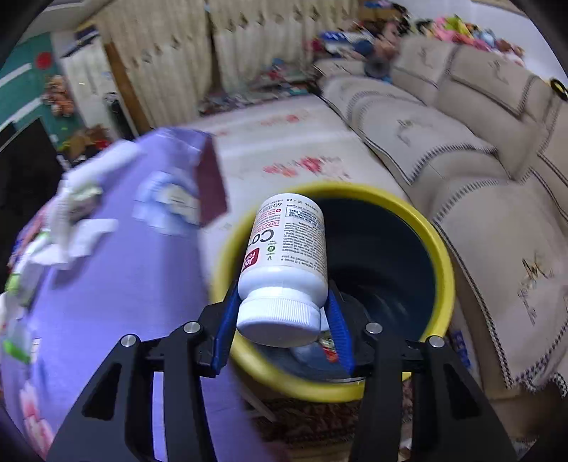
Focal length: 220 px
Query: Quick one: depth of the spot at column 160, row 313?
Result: 0.140 metres
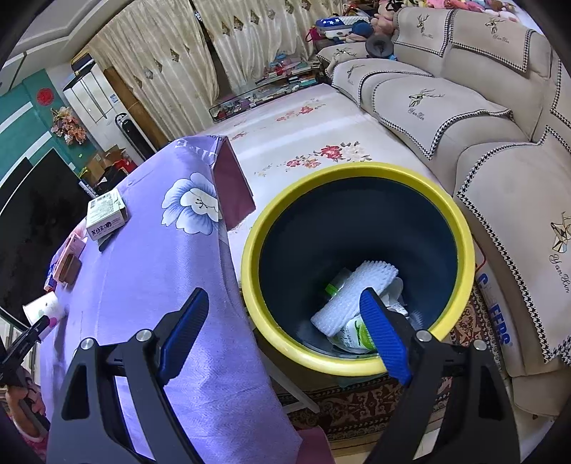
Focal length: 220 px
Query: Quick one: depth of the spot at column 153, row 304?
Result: 0.177 metres
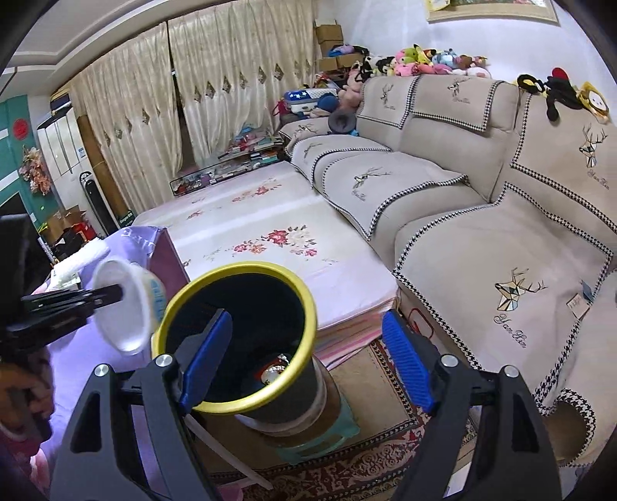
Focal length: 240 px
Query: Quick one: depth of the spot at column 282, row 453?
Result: 0.453 metres
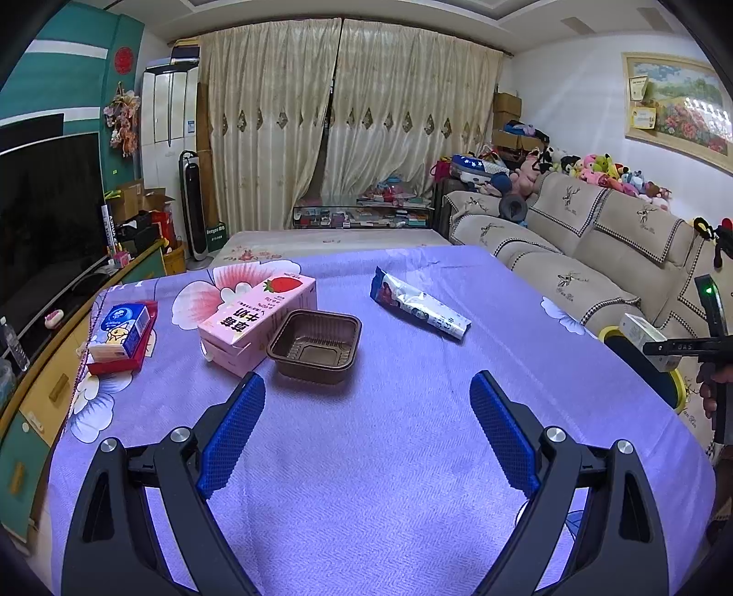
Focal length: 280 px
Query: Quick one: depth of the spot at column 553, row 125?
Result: 1.738 metres
